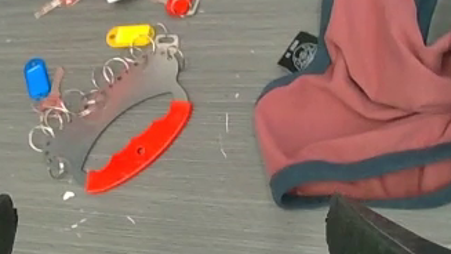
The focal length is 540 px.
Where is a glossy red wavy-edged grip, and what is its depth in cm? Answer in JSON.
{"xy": [145, 149], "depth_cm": 46.2}
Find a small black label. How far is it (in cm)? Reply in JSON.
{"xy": [298, 57], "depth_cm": 44.6}
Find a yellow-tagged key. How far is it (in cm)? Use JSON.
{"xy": [130, 33], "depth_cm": 50.4}
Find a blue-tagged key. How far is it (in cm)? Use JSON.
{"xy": [37, 80], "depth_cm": 51.8}
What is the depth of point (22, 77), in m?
0.530
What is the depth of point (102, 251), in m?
0.450
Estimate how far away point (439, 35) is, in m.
0.415
